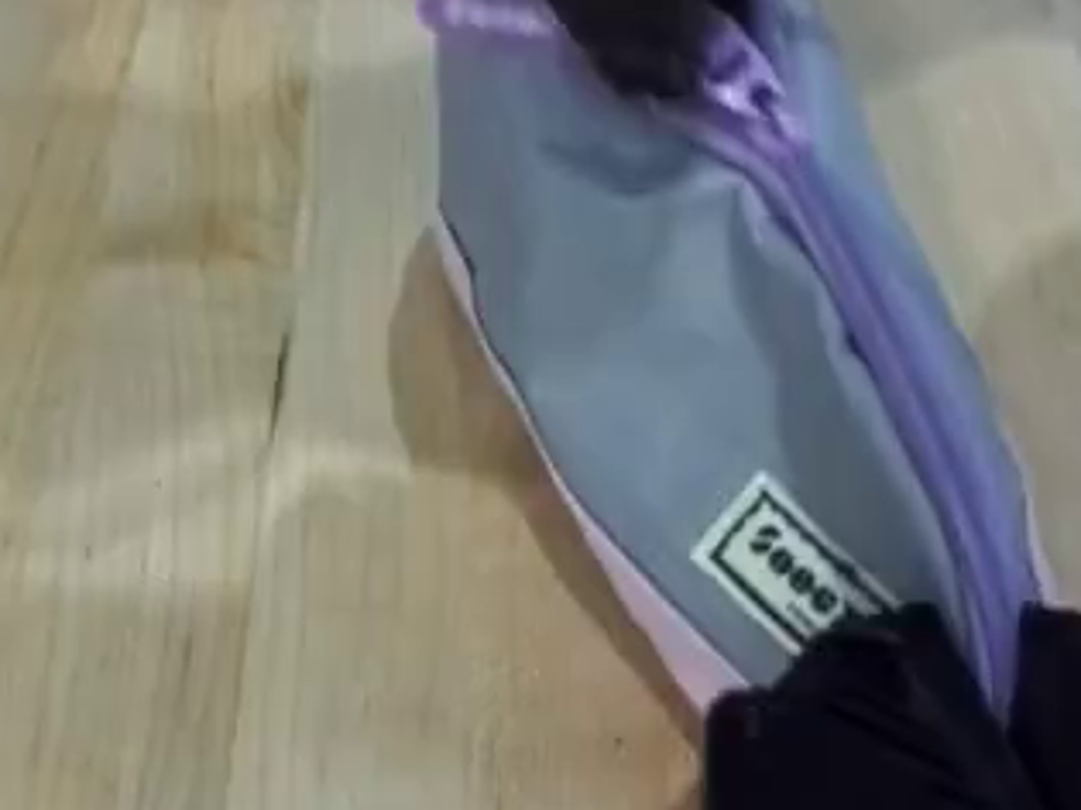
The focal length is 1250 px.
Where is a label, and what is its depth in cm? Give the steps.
Location: (801, 561)
Opposite edges: (749, 614), (824, 539)
Size in pixels = sqrt((824 - 749)^2 + (614 - 539)^2) = 106 px
True size: about 1.7 cm
Depth = focal length * true size / size in pixels = 1250 * 1.7 / 106 = 20.0 cm
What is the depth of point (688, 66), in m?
0.199
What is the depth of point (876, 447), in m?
0.194
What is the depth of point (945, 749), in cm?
15.9
